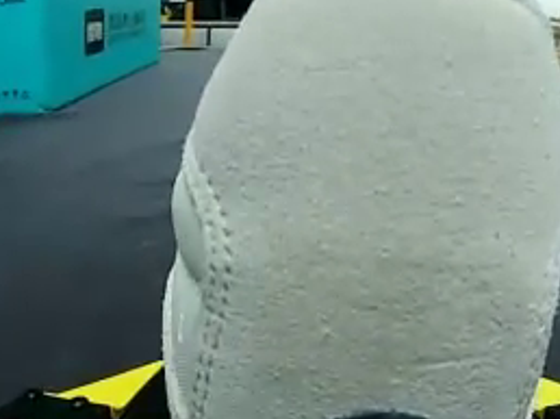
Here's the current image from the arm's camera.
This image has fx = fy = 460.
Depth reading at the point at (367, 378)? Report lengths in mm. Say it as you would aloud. sixty millimetres
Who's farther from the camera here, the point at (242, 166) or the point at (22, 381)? the point at (22, 381)
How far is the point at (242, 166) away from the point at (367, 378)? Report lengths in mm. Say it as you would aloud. thirty-four millimetres
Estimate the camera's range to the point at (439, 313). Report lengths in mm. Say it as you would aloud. fifty-eight millimetres
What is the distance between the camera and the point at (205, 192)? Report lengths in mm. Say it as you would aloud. sixty-five millimetres
